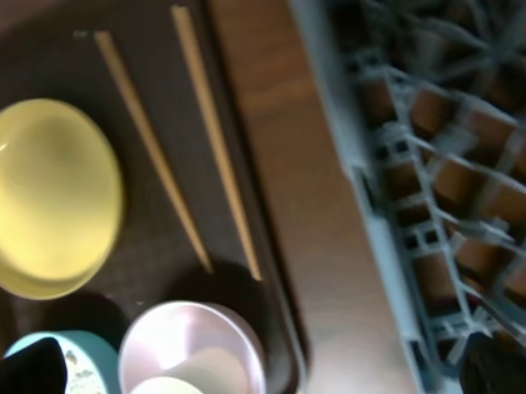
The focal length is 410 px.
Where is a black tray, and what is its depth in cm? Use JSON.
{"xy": [40, 61], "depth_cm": 39.1}
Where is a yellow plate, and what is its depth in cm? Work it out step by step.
Location: (43, 194)
Edge pixels: (42, 99), (42, 298)
Apparent span = 298 - 99 = 199 px
Physical span ≈ 18.5 cm
Depth = focal length × physical span / apparent span = 410 × 18.5 / 199 = 38.1 cm
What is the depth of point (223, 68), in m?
0.34
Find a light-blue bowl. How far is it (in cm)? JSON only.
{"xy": [90, 344], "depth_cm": 35.6}
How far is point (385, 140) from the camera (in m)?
0.29
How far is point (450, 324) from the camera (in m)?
0.28
